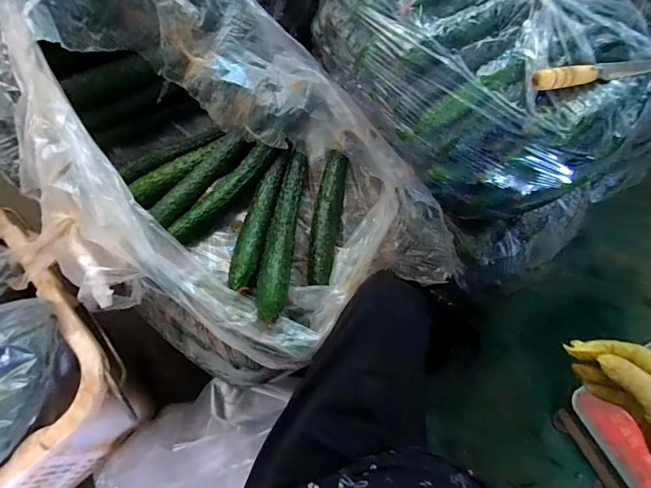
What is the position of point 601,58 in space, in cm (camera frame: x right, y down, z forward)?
(35.9, -24.1, 51.6)

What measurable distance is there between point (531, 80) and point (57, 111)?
562mm

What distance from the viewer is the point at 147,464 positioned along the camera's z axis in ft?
2.01

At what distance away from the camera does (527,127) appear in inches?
19.52

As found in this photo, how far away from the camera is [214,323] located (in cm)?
46.0

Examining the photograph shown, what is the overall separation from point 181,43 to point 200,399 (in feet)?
1.93

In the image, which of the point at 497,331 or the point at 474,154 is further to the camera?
the point at 497,331

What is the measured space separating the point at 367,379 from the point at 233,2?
0.58 m

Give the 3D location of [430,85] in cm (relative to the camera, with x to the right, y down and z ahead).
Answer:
(14.2, -21.4, 53.7)

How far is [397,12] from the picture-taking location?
1.781 feet

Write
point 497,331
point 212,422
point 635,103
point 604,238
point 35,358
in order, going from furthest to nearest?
point 604,238 > point 497,331 > point 212,422 > point 635,103 > point 35,358

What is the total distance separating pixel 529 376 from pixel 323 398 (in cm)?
71.1

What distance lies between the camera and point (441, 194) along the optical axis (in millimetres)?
604

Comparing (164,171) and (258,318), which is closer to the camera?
(258,318)

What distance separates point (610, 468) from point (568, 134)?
67.6 cm

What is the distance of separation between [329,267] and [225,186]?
18.8 cm

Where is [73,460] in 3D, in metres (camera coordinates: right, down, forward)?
(-0.370, 0.318, 0.585)

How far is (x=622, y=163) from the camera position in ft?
2.67

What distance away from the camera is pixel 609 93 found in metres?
0.50

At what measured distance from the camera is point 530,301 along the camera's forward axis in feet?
3.15

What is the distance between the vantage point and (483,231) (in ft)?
2.19

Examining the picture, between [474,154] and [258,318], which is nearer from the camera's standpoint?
[258,318]

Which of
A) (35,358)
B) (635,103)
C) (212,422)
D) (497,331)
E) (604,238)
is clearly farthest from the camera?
(604,238)
